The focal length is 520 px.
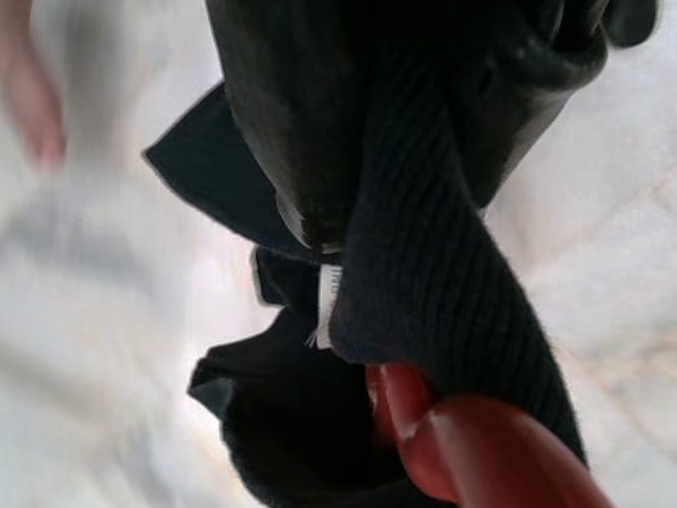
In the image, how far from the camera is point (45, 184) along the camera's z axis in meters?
0.736

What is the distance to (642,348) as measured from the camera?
712 millimetres

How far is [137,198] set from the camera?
0.721m

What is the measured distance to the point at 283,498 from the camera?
3.46 inches

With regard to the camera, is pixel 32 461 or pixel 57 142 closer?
pixel 57 142

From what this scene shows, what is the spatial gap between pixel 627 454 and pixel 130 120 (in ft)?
2.788

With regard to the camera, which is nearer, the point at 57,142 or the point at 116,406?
the point at 57,142

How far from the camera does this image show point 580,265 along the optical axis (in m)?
0.692

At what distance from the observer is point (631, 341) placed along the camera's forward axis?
71.1 cm

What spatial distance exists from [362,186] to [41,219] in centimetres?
81.4

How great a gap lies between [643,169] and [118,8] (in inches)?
27.45

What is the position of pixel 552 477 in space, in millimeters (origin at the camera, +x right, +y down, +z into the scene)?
(18, 19, 42)

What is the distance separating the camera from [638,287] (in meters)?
0.695

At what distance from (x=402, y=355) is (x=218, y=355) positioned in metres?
0.109

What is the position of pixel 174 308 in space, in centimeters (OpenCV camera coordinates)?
(-23.6, 7.9, 75.3)

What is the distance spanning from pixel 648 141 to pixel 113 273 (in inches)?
29.28

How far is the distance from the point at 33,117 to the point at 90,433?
0.489m

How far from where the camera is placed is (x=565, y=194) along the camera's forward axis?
675 millimetres

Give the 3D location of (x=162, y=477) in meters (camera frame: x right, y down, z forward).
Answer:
(-0.280, 0.355, 0.817)

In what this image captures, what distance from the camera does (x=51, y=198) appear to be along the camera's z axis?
0.740m
